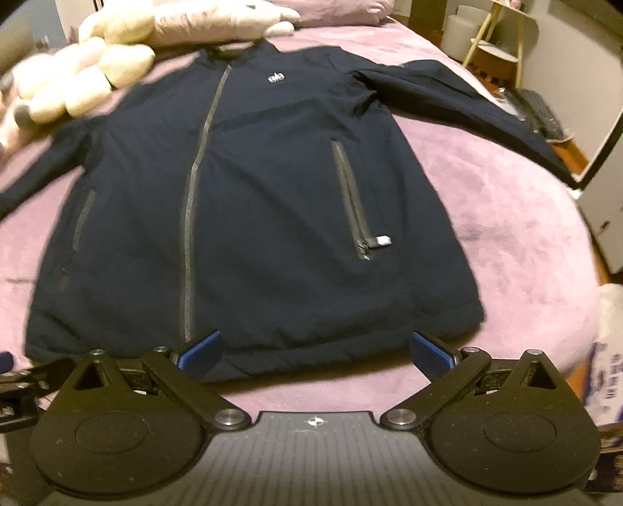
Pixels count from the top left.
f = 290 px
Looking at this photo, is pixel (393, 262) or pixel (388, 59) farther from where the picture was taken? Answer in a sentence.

Pixel (388, 59) is further.

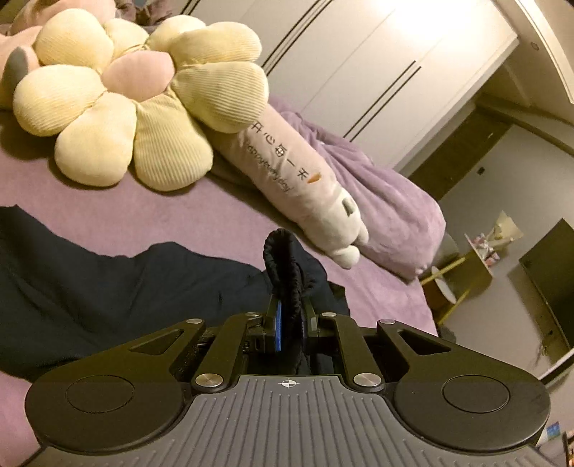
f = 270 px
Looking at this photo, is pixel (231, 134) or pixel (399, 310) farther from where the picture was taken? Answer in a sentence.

Pixel (399, 310) is further.

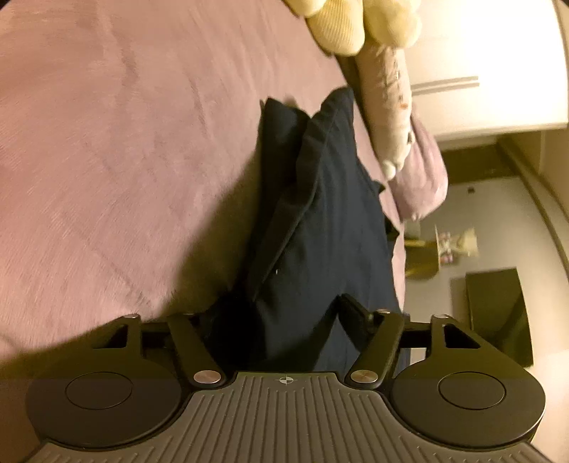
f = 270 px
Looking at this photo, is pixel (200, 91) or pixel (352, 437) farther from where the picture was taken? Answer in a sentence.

Pixel (200, 91) is further.

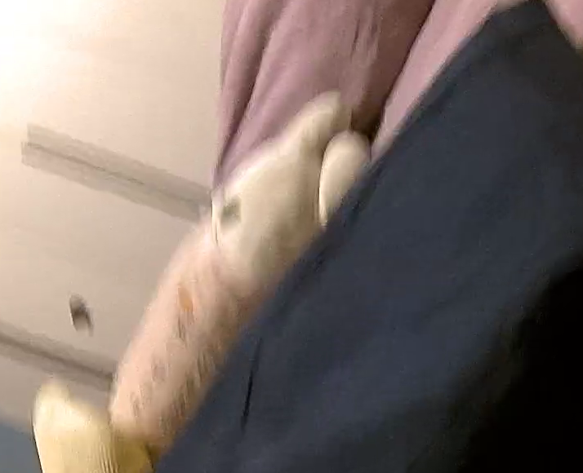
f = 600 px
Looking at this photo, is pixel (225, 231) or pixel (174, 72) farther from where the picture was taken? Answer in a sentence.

Pixel (174, 72) is further.

